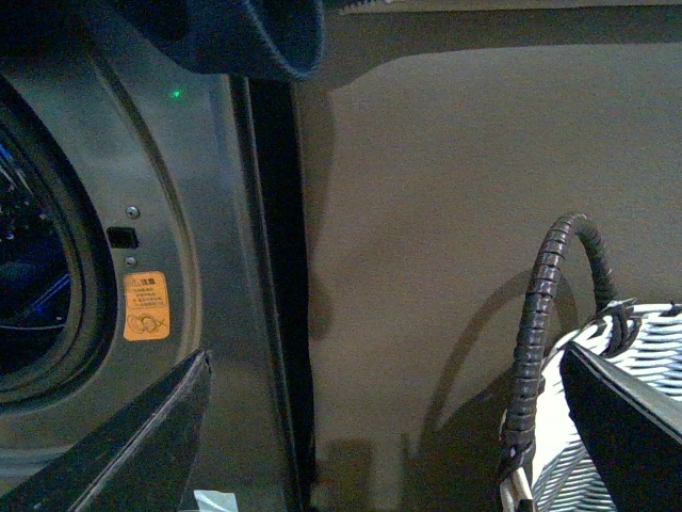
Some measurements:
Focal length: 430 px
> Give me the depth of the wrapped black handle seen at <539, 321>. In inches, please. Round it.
6 in.
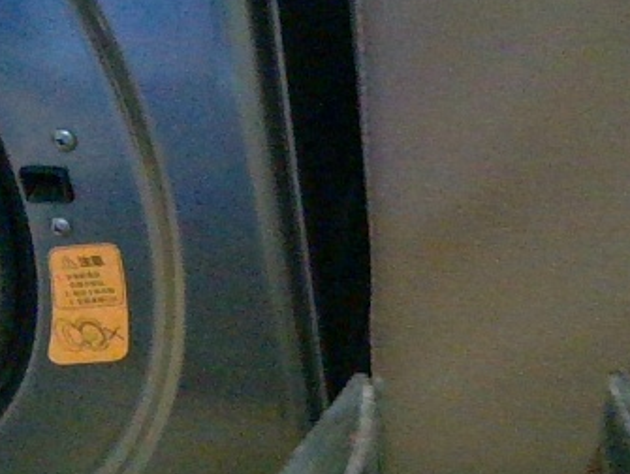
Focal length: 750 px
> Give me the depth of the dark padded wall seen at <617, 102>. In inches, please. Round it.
10 in.
